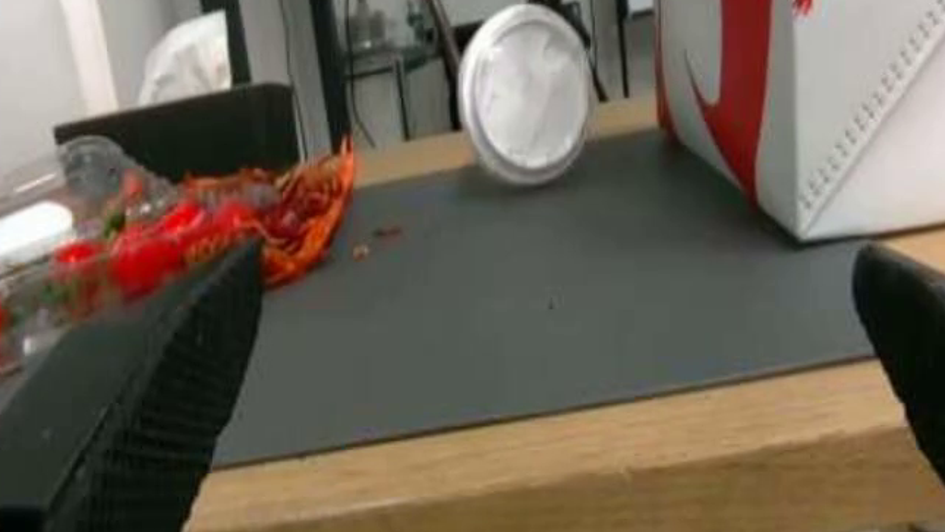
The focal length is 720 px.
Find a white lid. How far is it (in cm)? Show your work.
Location: (525, 75)
Edge pixels: (459, 94), (591, 94)
Size in pixels = 591 - 459 = 132 px
Real size ~ 8.5 cm
Depth = focal length * real size / size in pixels = 720 * 8.5 / 132 = 46.4 cm
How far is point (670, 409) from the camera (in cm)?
19.5
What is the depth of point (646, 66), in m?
2.681
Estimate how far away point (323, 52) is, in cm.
147.2
